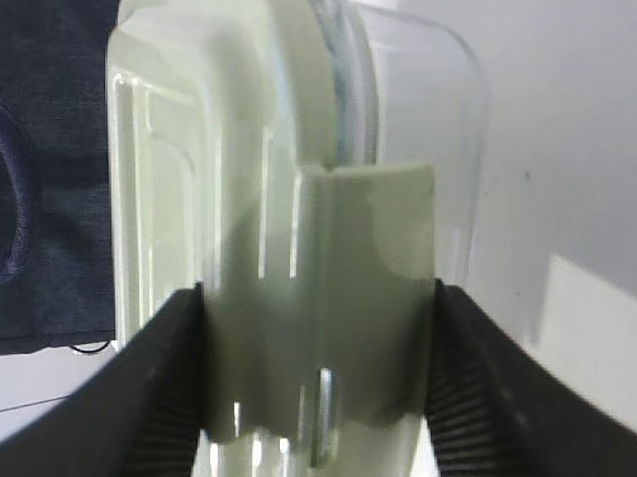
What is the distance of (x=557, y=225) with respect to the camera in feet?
0.466

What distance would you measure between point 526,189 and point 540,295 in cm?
2.6

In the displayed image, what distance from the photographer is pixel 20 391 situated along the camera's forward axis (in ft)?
3.788

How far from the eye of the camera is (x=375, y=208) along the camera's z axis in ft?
0.308

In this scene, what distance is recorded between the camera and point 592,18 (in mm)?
127

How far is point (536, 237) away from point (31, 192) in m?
0.241

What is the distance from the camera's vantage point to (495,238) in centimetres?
16.0

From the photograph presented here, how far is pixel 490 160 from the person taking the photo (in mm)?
158

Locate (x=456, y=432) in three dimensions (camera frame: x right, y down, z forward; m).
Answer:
(0.021, 0.029, 0.096)

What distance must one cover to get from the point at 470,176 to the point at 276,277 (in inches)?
3.48

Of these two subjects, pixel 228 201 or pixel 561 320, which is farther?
pixel 561 320

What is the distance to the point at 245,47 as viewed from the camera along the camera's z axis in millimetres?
100

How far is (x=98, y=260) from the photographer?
1.169 feet

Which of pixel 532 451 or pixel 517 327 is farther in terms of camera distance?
pixel 517 327

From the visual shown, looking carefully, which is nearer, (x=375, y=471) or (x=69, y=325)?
(x=375, y=471)

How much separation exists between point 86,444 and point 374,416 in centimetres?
5.1

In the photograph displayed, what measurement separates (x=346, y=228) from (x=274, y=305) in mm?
18

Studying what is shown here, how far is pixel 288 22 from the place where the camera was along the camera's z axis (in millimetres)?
96

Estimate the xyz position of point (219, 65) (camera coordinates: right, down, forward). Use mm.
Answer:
(-16, -29, 101)

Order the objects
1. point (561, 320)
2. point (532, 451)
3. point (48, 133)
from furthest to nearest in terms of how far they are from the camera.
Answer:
point (48, 133)
point (561, 320)
point (532, 451)

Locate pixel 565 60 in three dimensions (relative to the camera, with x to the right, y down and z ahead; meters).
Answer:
(0.054, -0.039, 0.134)

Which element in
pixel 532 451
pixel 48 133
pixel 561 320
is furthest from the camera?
pixel 48 133

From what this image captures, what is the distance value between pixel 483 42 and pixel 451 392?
9.5cm
